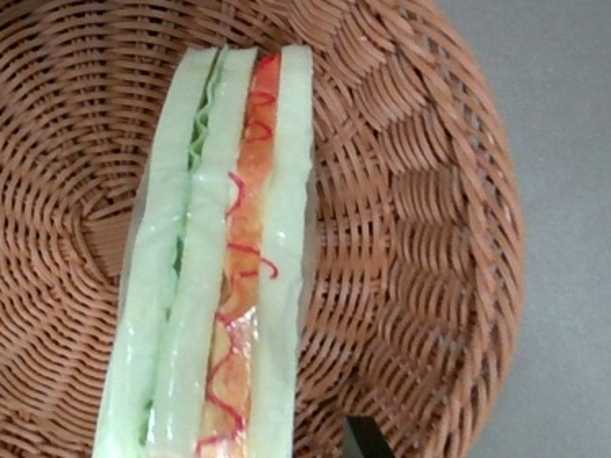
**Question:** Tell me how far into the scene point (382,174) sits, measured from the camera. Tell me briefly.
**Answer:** 250 mm, roughly.

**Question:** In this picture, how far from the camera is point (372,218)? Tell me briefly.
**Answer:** Point (372,218) sits about 253 mm away.

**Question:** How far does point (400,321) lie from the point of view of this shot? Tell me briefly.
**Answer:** Roughly 258 mm.

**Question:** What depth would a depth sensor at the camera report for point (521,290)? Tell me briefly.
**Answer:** It's roughly 218 mm from the lens.

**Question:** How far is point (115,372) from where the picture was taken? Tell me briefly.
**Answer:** Depth: 162 mm.

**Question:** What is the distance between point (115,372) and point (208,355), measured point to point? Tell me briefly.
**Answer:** Roughly 24 mm in a straight line.

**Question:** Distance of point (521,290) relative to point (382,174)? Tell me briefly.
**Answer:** The distance is about 67 mm.

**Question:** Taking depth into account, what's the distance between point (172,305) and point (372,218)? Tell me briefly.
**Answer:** Estimated: 107 mm.

